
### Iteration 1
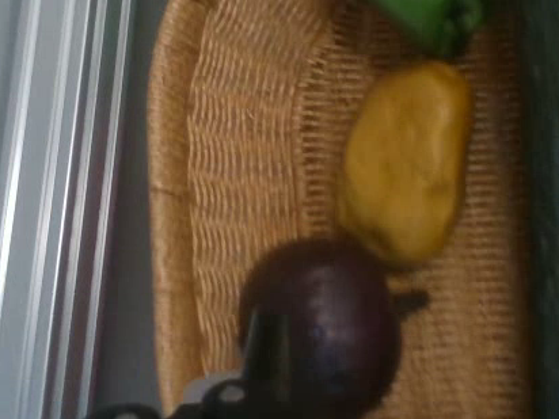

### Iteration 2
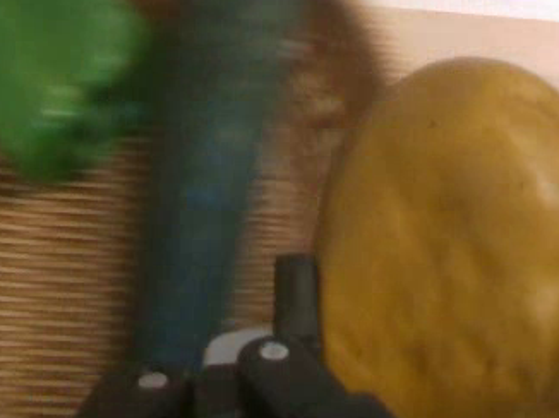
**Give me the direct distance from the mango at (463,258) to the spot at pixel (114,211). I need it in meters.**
0.225 metres

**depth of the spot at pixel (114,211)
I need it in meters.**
0.373 metres

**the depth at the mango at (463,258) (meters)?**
0.166 metres

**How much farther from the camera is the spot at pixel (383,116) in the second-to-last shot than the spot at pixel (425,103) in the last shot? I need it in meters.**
0.179 metres

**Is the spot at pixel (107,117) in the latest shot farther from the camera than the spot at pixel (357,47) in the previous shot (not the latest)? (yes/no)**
No

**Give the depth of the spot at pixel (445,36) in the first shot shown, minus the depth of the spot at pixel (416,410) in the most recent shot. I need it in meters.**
0.190 metres

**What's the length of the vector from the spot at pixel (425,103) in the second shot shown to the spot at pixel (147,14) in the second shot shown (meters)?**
0.195 metres

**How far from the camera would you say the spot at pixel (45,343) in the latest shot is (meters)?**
0.367 metres

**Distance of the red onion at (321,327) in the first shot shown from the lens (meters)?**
0.326 metres

